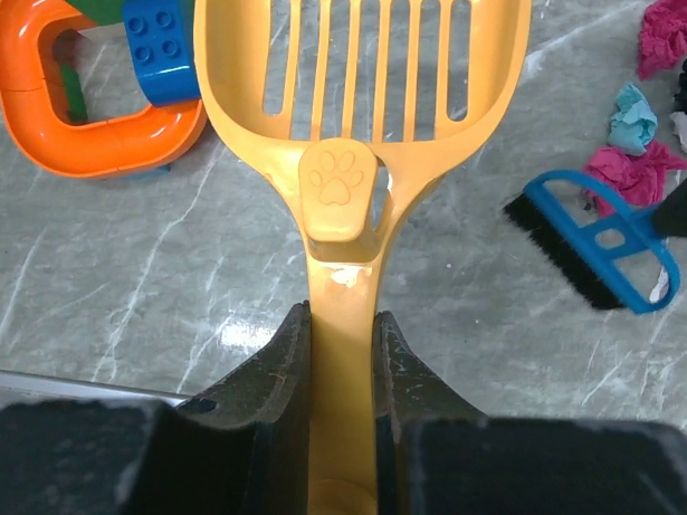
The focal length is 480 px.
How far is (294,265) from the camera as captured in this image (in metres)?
0.34

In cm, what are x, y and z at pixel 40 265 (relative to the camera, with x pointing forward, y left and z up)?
(35.5, 21.6, -0.6)

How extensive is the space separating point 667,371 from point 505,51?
0.30 metres

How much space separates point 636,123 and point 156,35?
29.4 centimetres

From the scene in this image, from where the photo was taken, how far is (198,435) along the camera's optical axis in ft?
0.11

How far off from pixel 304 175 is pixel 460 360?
25.6 cm

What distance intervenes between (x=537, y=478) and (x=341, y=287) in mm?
99

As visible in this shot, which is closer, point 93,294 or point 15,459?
point 15,459

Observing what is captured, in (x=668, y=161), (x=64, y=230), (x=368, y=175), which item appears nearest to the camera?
(x=368, y=175)

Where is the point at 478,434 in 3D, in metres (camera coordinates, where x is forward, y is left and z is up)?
(0.033, -0.010, -0.012)

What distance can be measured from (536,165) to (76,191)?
322 millimetres

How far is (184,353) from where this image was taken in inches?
13.88

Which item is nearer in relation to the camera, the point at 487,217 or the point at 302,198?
the point at 302,198

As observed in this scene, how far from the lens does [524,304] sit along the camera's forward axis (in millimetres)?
333

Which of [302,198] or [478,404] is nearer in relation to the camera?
[302,198]

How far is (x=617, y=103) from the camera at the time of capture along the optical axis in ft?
1.04

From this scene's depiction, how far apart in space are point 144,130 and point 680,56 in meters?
0.34

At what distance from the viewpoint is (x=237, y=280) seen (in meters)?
0.35

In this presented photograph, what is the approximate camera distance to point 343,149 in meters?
0.12

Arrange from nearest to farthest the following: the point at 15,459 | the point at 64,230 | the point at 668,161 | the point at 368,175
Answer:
the point at 15,459 → the point at 368,175 → the point at 668,161 → the point at 64,230

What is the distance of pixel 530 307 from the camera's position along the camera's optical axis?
1.091ft

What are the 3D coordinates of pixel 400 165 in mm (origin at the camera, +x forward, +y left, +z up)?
(134, -16, 25)

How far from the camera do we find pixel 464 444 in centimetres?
3.3
